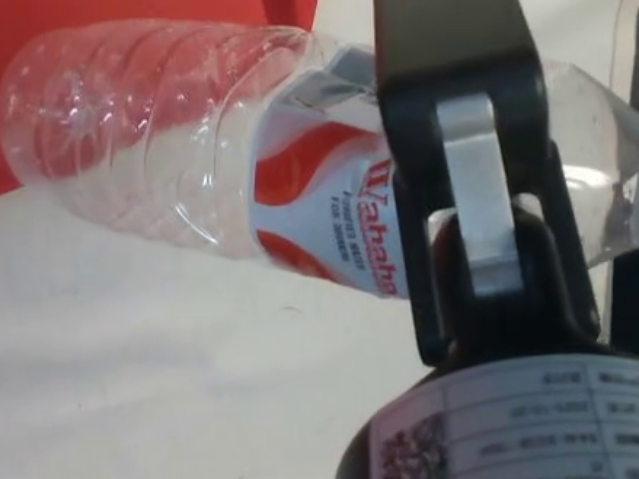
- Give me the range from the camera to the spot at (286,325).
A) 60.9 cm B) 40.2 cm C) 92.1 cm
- A
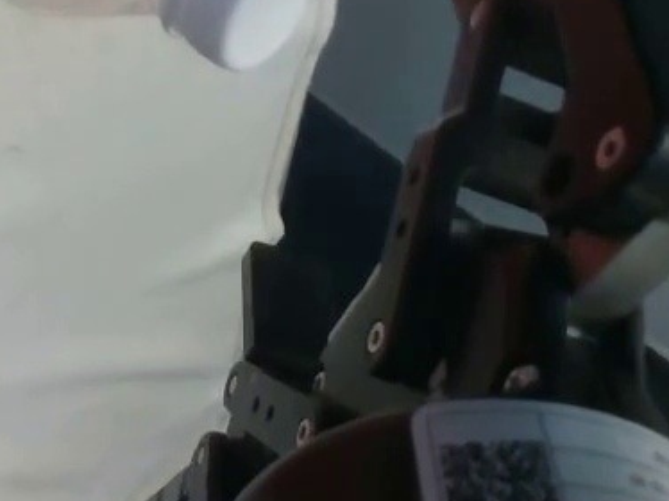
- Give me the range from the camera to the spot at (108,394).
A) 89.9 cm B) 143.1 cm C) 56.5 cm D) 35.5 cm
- A
